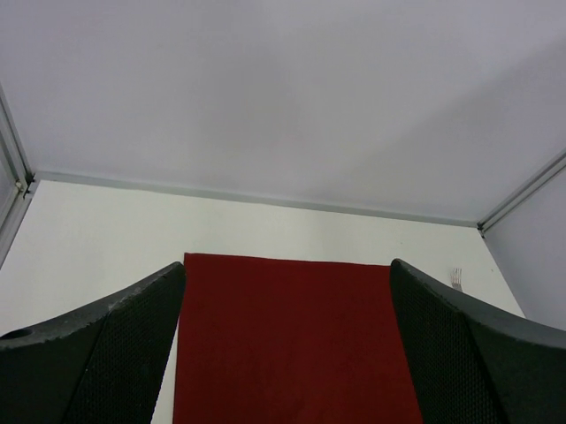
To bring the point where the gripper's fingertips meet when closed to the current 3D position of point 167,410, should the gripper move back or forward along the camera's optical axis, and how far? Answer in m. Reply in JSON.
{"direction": "forward", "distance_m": 0.361}

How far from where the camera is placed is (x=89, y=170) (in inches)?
28.03

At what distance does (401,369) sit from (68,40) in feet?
2.608

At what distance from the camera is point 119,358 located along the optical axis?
0.303ft

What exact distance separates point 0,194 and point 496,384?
0.797 m

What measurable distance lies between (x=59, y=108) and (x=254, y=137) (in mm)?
346

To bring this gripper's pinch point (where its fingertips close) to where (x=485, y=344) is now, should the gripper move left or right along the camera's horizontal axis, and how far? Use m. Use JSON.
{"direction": "right", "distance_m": 0.044}

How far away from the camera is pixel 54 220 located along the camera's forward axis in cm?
63.9

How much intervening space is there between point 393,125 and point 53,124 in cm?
65.4

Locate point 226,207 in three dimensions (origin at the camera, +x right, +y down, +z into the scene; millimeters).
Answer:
(-137, -15, 782)

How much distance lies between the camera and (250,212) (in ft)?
2.604

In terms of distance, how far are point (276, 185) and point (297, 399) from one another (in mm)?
452

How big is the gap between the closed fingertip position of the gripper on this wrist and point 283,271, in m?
0.578

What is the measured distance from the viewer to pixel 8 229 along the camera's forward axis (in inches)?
24.20

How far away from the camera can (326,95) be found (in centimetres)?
64.7

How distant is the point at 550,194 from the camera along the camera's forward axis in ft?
2.922

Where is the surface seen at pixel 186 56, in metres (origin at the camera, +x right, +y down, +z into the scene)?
(-0.164, -0.253, 0.555)

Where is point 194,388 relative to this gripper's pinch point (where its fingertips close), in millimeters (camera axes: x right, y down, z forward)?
(-145, 254, 388)

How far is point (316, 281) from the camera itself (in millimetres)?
729

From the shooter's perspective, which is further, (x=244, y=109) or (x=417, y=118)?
(x=417, y=118)

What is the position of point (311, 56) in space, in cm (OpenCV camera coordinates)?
(4.0, -26.6, 58.2)

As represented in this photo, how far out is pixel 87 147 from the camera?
666mm

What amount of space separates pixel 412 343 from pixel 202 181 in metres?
0.707

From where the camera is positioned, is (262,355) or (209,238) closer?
(262,355)

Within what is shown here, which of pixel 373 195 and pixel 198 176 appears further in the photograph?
pixel 373 195
